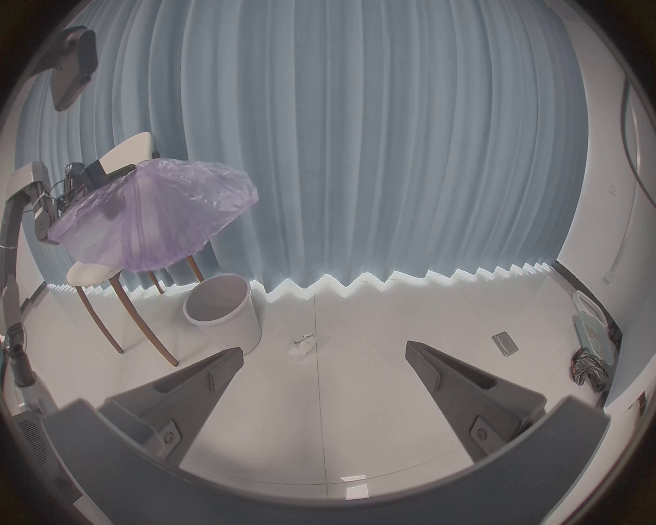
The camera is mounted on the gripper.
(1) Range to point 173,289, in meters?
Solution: 0.854 meters.
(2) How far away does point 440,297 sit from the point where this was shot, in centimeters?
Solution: 78.4 centimeters.
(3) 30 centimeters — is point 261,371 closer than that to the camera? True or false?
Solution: False.
